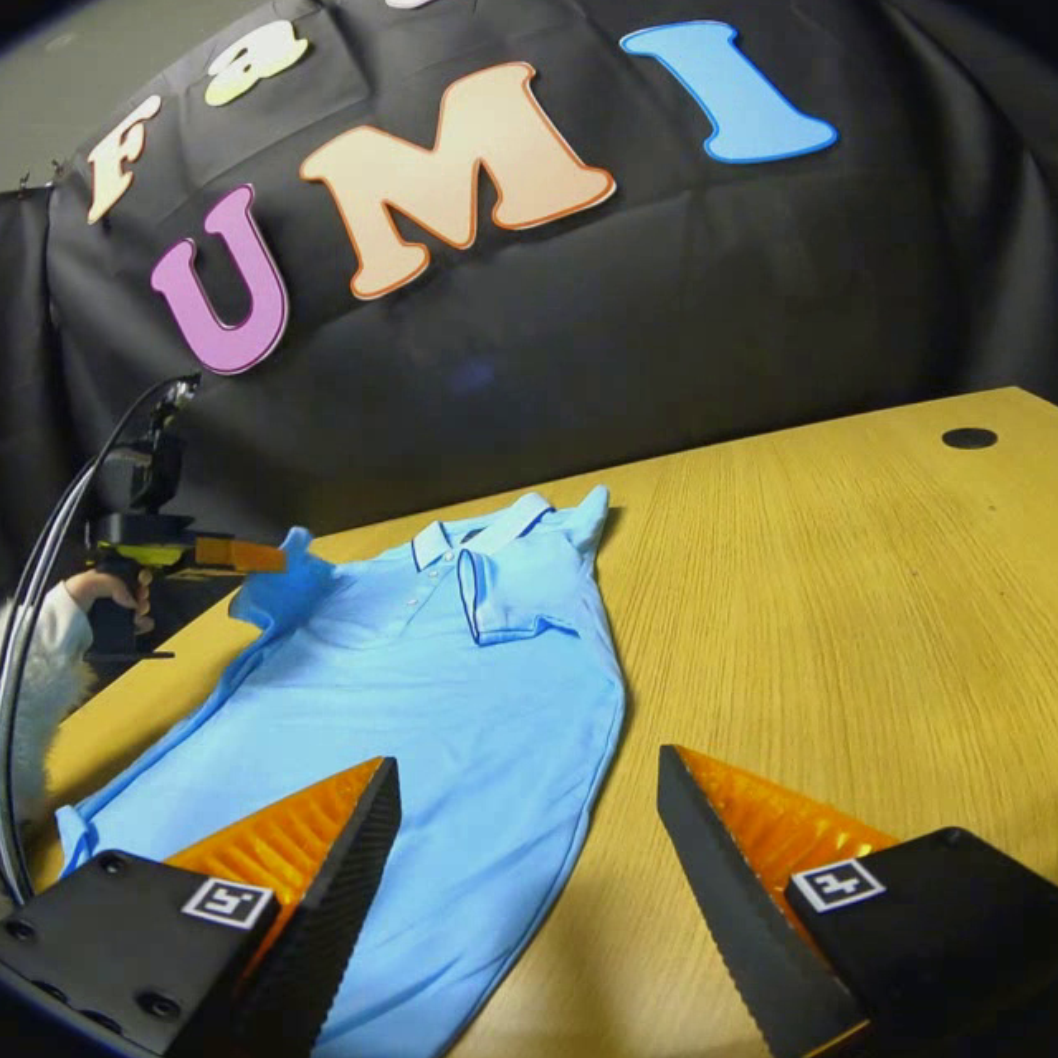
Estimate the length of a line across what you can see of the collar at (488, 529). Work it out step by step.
Real size ~ 16.7 cm
Opposite edges: (412, 553), (553, 510)
Apparent size = sqrt((553 - 412)**2 + (553 - 510)**2) = 147 px
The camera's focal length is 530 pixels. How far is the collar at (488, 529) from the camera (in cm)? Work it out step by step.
Depth = focal length * real size / apparent size = 530 * 16.7 / 147 = 60.2 cm
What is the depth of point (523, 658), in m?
0.326
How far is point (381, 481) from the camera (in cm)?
78.1
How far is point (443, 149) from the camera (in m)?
0.497
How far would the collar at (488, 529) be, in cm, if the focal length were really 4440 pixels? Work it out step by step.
Depth = focal length * real size / apparent size = 4440 * 16.7 / 147 = 504.4 cm
